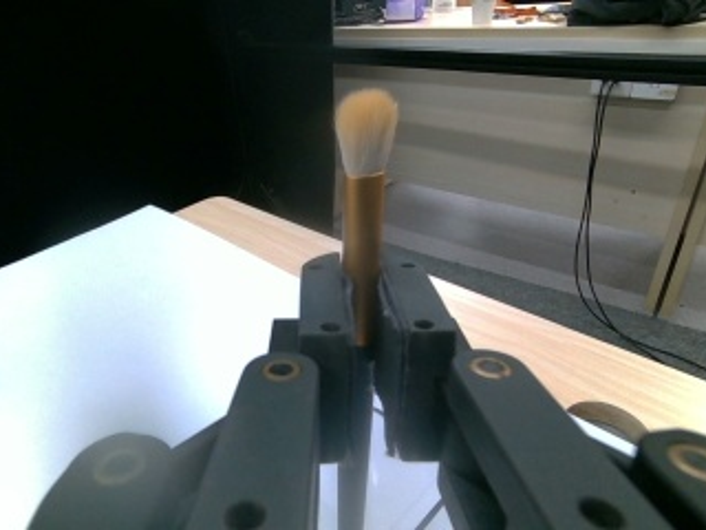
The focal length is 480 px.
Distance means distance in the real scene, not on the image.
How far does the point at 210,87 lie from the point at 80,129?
16.78 inches

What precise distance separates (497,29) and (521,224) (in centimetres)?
72.8

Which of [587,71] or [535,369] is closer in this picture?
[535,369]

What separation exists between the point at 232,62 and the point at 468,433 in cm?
152.9

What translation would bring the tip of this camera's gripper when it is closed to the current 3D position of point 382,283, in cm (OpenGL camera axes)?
(0.6, 0.3, 1.7)

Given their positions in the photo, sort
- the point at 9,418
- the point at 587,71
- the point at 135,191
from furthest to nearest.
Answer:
the point at 135,191 → the point at 587,71 → the point at 9,418

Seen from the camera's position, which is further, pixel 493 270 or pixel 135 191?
pixel 493 270

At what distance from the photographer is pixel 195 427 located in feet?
1.00

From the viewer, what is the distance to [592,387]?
0.34 meters

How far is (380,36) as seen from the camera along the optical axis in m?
1.43

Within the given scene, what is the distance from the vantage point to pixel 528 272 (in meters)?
1.64

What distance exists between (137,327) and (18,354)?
0.315 feet

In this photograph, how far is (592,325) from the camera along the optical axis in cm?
141.8

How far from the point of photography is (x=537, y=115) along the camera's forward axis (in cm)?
133.7

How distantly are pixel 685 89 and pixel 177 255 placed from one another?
1.18 m

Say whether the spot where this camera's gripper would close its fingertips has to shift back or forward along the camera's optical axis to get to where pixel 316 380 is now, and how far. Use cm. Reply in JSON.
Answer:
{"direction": "back", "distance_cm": 4.6}

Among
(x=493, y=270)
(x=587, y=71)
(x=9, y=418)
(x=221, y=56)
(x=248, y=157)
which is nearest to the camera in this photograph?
(x=9, y=418)

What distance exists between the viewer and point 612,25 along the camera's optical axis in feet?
3.69

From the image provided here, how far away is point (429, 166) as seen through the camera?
5.350 feet

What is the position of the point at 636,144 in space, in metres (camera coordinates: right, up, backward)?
(0.694, 0.296, -1.229)

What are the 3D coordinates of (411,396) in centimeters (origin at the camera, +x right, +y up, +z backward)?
(0.9, -2.1, -7.9)

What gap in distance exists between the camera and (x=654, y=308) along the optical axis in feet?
4.62

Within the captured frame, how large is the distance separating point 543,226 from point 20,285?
65.04 inches

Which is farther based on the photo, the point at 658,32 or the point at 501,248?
the point at 501,248

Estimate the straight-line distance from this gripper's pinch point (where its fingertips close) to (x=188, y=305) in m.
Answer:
0.34

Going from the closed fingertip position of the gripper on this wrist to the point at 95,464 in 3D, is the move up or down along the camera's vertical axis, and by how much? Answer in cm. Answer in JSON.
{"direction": "down", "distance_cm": 1.6}

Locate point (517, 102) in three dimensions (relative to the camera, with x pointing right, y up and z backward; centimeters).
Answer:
(44.9, 44.7, -135.4)
